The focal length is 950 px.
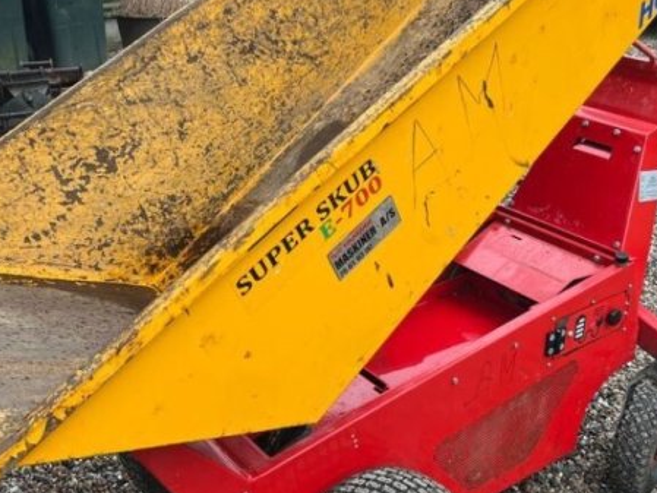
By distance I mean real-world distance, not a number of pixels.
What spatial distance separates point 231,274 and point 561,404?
1356 mm

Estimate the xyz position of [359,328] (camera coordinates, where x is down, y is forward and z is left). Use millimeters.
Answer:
(194, 2243, -73)

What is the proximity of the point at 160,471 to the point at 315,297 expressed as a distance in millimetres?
541

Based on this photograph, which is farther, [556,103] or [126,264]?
[126,264]

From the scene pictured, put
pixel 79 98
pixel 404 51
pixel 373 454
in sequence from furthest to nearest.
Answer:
pixel 404 51, pixel 79 98, pixel 373 454

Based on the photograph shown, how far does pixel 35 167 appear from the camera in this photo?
9.61 ft

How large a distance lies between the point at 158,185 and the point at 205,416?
1.28 m

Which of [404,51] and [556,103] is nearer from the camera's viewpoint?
[556,103]

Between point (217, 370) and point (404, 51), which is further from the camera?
point (404, 51)

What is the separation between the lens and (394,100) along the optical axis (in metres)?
2.08

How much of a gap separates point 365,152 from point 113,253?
1273 mm

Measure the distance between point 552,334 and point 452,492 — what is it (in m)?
0.53

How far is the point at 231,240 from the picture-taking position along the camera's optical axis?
76.8 inches

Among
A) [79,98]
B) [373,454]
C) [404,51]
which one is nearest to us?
[373,454]

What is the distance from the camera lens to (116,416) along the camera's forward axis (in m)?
1.90

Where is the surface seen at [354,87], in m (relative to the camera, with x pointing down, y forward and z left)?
(-0.60, 3.54, -0.10)

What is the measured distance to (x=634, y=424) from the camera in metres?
2.99

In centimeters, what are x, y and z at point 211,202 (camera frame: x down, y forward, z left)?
(-15, 326, 40)

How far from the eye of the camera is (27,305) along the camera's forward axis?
9.28 feet

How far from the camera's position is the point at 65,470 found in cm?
333

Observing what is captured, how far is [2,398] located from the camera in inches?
91.0

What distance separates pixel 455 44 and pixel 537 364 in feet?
3.44

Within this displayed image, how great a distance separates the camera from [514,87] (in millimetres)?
2346
